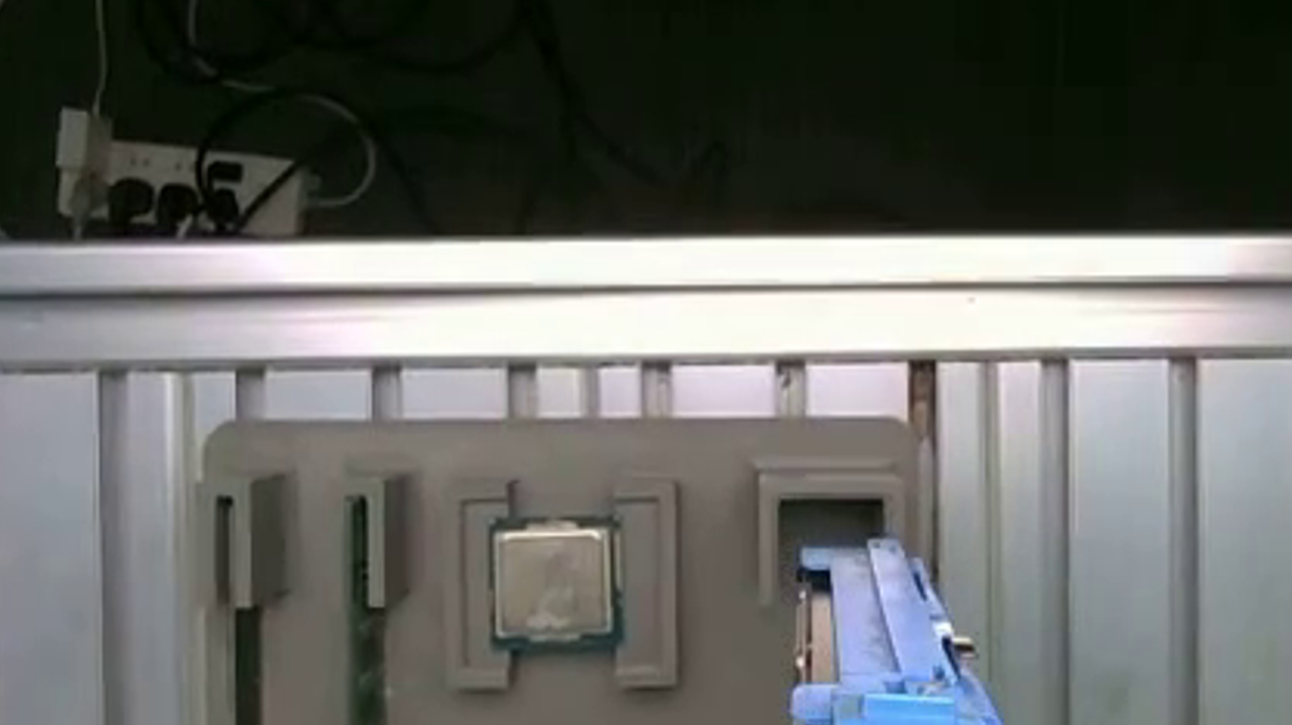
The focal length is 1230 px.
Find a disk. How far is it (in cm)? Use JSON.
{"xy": [887, 676], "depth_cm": 16.6}
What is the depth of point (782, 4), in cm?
119.0
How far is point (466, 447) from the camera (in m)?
0.353
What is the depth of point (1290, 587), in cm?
37.5
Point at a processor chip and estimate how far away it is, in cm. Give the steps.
Location: (556, 590)
Edges: (557, 518), (557, 649)
Apparent span = 649 - 518 = 131 px
Actual span ~ 3.7 cm
Distance from the camera = focal length * actual span / apparent span = 1230 * 3.7 / 131 = 34.7 cm
